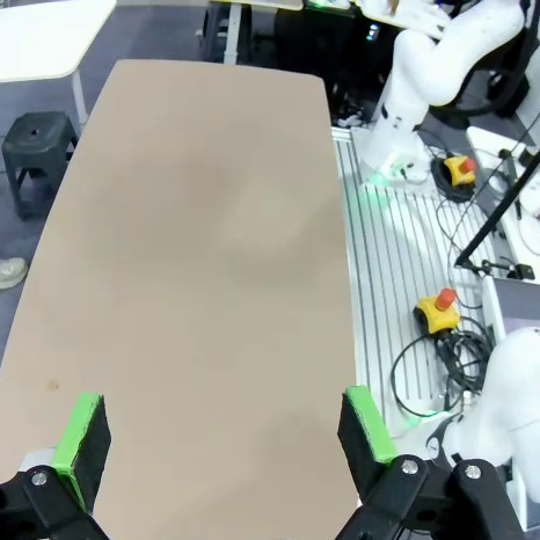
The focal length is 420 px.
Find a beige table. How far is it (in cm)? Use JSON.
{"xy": [203, 256], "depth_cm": 77.0}
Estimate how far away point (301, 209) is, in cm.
84.5
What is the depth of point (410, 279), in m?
0.953
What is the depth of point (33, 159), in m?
1.539
